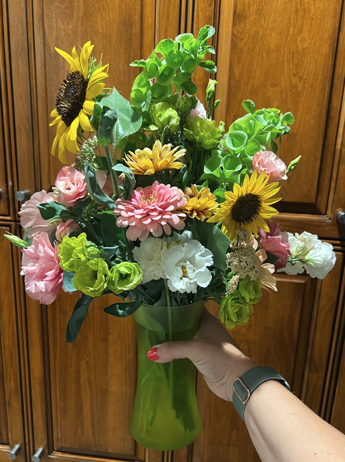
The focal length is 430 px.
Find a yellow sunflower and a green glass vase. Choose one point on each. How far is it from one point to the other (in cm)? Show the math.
Yellow sunflower: at (76, 99), depth ≈ 55.5 cm
Green glass vase: at (166, 379), depth ≈ 69.7 cm
Difference in the image plane ≈ 42.3 cm
Depth difference = 69.7 - 55.5 = 14.2 cm
Straight-line distance = √(difference in the image plane² + depth difference²) = √(42.3² + 14.2²) = 44.6 cm
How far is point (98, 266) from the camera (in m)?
0.506
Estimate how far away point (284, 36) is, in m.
0.935
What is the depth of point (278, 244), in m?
0.622
